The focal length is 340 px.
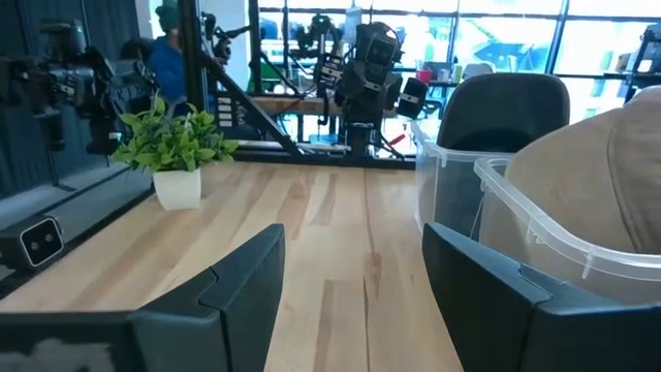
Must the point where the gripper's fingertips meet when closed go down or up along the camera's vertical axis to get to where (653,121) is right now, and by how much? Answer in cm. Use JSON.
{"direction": "up", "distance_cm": 6.8}

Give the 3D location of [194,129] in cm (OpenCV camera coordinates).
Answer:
(-21.0, -8.8, 52.0)

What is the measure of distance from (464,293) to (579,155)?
25.9 centimetres

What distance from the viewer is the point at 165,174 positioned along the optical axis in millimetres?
490

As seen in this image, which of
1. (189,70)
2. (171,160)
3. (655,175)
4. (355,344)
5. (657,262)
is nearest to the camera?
(657,262)

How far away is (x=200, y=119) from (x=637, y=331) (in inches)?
22.10

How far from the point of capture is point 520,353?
2.41 inches

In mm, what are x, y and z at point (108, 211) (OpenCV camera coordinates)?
(-340, 38, 511)

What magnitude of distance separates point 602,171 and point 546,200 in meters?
0.05

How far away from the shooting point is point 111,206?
52.7cm

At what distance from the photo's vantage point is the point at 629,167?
0.25 metres

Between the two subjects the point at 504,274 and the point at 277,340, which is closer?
the point at 504,274

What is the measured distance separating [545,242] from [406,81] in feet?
1.52

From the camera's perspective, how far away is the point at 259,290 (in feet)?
0.26

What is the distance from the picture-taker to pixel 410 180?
0.70m

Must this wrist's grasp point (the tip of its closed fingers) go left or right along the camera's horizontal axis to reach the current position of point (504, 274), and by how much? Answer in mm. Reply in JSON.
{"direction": "right", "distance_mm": 26}

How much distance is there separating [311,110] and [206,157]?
137.5cm

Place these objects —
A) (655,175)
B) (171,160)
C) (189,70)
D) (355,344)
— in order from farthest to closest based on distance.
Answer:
(189,70)
(171,160)
(355,344)
(655,175)

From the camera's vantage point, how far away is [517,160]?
0.29 m

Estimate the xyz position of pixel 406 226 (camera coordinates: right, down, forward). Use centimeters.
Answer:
(11.6, 6.1, 51.0)

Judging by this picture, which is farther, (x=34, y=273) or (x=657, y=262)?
(x=34, y=273)

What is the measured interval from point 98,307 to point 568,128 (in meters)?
0.47

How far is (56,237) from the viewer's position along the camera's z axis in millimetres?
395

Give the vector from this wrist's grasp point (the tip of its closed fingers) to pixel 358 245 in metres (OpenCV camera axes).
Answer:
(0.029, 0.061, 0.346)

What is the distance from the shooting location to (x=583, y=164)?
265 millimetres

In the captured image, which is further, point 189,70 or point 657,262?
point 189,70

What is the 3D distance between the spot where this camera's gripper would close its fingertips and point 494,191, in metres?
0.20
